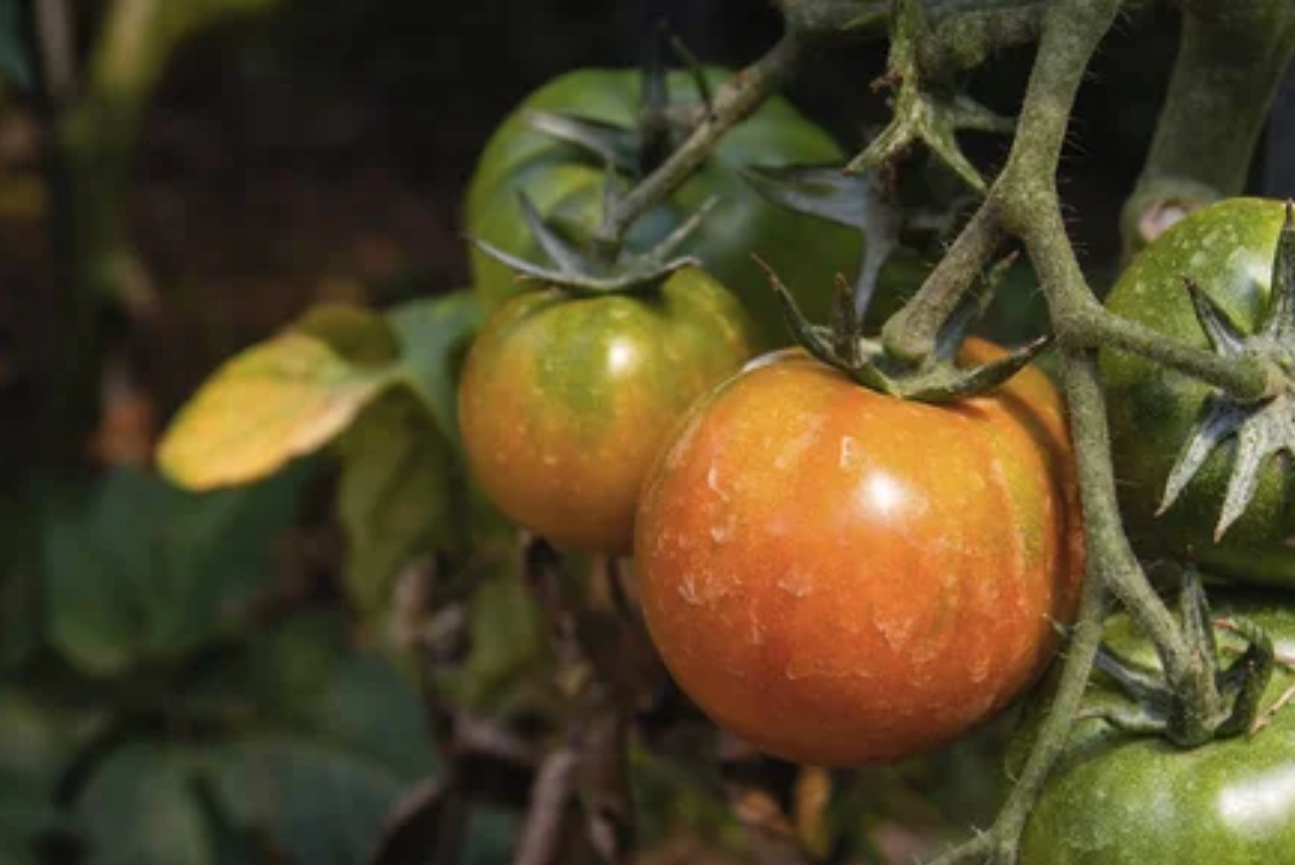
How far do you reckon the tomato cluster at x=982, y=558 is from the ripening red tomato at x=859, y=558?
1.9cm

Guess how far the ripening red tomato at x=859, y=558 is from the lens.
45.4cm

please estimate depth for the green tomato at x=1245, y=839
45.3cm

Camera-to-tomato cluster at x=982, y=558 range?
45.7cm

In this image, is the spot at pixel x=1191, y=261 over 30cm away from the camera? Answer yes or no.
Yes

